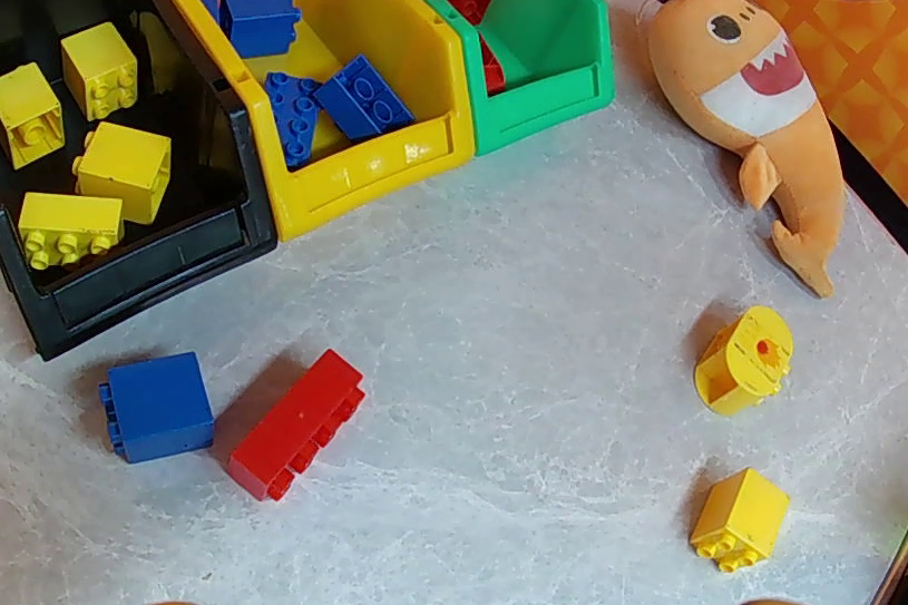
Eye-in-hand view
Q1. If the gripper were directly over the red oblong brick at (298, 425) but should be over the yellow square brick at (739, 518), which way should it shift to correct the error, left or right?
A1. Right

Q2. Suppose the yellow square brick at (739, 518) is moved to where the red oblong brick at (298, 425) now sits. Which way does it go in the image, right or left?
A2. Left

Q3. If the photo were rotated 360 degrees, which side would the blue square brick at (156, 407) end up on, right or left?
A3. Left

